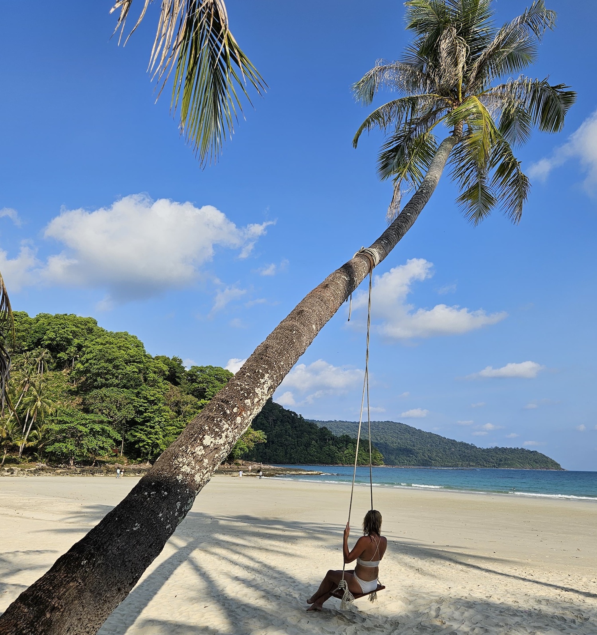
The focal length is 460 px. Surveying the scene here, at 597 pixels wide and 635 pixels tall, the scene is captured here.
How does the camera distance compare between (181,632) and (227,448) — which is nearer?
(227,448)

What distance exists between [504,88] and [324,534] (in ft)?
30.9

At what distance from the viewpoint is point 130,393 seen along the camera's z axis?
3847 centimetres

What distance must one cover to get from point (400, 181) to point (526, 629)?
6712 mm

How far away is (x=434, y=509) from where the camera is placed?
57.8ft

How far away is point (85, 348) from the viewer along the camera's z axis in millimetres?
40719

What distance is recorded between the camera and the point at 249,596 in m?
5.28

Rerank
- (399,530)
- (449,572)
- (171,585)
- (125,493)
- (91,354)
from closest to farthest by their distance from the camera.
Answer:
(171,585) → (449,572) → (399,530) → (125,493) → (91,354)

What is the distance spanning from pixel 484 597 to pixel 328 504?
13714 millimetres

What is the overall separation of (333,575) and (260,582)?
1.66 m

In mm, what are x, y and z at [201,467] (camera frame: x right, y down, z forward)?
(-462, 712, 2168)

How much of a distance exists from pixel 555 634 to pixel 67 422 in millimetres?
34745

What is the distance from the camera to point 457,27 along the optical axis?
7.77 metres

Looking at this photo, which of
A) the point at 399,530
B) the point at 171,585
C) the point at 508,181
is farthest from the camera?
the point at 399,530

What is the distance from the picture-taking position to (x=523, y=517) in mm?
15750

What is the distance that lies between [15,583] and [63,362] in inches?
1694

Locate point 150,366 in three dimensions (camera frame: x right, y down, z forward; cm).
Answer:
(-1364, 447, 4200)

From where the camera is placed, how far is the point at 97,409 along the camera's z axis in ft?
119

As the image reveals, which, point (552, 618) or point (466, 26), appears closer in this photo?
point (552, 618)

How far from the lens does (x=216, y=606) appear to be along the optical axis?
16.2 ft

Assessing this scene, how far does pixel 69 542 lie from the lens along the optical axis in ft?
26.0

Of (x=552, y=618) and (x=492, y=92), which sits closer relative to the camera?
(x=552, y=618)

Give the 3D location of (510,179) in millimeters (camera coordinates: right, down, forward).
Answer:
(3668, -2390, 7902)
